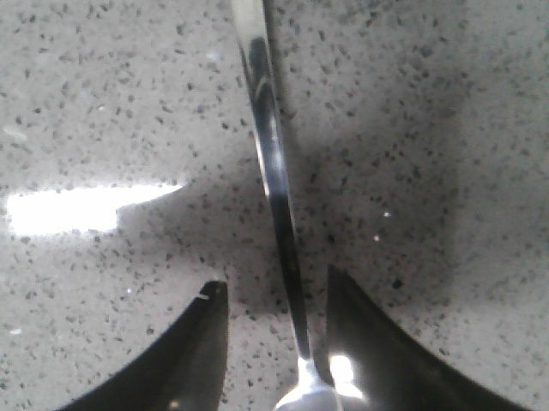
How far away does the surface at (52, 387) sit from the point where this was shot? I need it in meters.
The camera is 0.145 meters from the surface at (52, 387).

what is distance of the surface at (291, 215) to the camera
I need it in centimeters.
Close to 13.2 centimeters.

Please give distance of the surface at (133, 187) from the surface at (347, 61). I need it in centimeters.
roughly 7.4 centimeters

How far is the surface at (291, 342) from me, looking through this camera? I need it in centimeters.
Roughly 14.3 centimeters from the viewpoint.

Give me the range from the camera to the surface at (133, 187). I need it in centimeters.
Estimated at 12.9 centimeters.

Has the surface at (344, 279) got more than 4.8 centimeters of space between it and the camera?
Yes

